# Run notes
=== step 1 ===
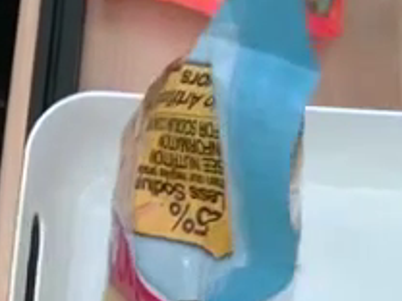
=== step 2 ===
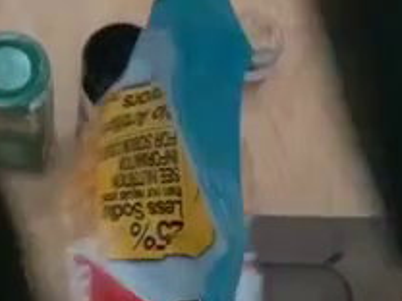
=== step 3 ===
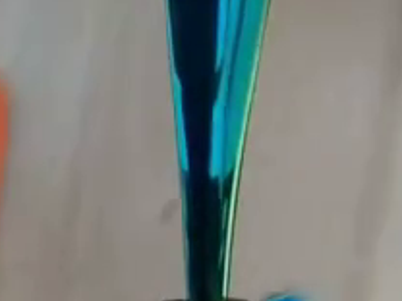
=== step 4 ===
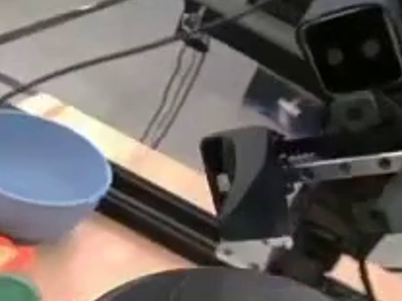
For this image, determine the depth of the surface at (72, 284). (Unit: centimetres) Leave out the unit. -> 53.3
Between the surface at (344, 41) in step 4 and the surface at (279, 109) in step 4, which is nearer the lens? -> surface at (344, 41) in step 4
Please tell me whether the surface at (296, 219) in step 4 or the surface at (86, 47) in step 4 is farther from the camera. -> surface at (86, 47) in step 4
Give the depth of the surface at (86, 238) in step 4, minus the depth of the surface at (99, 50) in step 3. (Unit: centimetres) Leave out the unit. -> 43.0
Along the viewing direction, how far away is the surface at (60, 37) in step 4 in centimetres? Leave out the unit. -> 313.8
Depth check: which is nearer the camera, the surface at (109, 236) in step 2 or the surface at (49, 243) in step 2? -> surface at (109, 236) in step 2
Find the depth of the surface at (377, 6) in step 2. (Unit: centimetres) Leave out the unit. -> 6.9
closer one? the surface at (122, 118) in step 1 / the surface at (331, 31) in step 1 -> surface at (122, 118) in step 1
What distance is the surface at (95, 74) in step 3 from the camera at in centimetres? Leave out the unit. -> 16.7
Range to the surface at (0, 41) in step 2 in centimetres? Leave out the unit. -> 31.6
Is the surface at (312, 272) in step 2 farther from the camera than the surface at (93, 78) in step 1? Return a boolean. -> true
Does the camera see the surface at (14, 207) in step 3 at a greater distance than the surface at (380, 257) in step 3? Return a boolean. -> false
